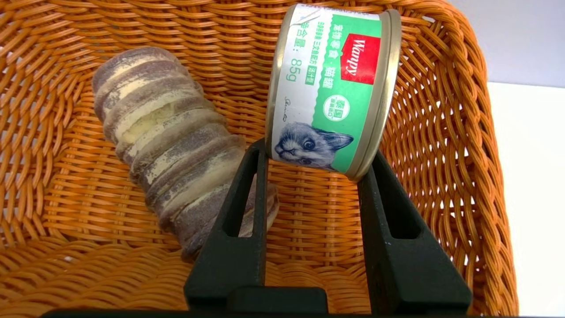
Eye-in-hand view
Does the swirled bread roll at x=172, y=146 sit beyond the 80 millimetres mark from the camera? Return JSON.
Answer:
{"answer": true}
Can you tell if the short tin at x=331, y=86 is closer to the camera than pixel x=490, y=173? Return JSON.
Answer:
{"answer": true}
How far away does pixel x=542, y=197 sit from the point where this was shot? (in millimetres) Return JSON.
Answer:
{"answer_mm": 238}
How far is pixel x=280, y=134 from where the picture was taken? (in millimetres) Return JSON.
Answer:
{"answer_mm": 110}
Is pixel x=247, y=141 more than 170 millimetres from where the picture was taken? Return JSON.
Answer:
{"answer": true}
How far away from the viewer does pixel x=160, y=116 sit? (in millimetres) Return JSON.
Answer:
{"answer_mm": 172}
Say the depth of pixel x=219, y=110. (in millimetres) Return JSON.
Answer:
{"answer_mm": 230}
